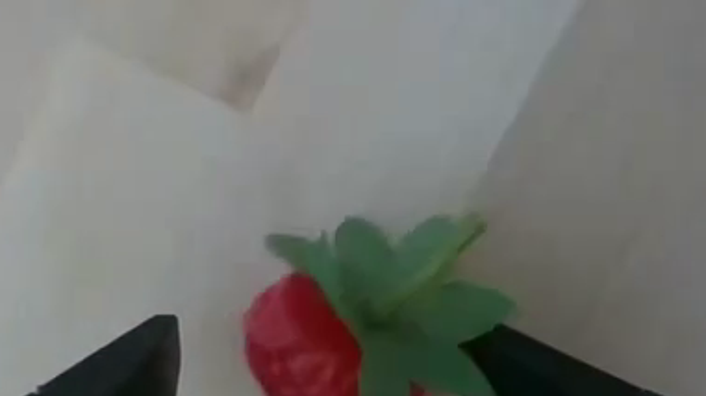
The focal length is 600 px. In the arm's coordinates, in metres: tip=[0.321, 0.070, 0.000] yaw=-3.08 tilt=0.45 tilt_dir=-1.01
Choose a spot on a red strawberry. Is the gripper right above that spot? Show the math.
Red strawberry: at (301, 341)
Spot straight below the gripper: (321, 346)
Error right in the picture: about 0.000 m
Error up in the picture: about 0.003 m
Picture right, in the arm's axes = (cos(yaw), sin(yaw)) = (cos(-3.08), sin(-3.08)) = (-0.998, -0.062)
Picture up, in the arm's axes = (-sin(yaw), cos(yaw)) = (0.062, -0.998)
Move = error right * picture right + error up * picture up = 0.000 * (-0.998, -0.062) + 0.003 * (0.062, -0.998) = (0.000, -0.003) m
New position = tip + move = (0.321, 0.070) + (0.000, -0.003) = (0.321, 0.067) m
Length of the move = sqrt(0.000^2 + (-0.003)^2) = 0.003 m
Lined up (within 0.02 m)? 0.003 < 0.02, so yes
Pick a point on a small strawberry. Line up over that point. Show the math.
Small strawberry: at (358, 326)
Spot straight below the gripper: (321, 346)
Error right in the picture: about 0.008 m
Error up in the picture: about 0.005 m
Picture right, in the arm's axes = (cos(yaw), sin(yaw)) = (cos(-3.08), sin(-3.08)) = (-0.998, -0.062)
Picture up, in the arm's axes = (-sin(yaw), cos(yaw)) = (0.062, -0.998)
Move = error right * picture right + error up * picture up = 0.008 * (-0.998, -0.062) + 0.005 * (0.062, -0.998) = (-0.008, -0.005) m
New position = tip + move = (0.321, 0.070) + (-0.008, -0.005) = (0.313, 0.065) m
Length of the move = sqrt((-0.008)^2 + (-0.005)^2) = 0.009 m
Lined up before moving (within 0.02 m)? 0.009 < 0.02, so yes
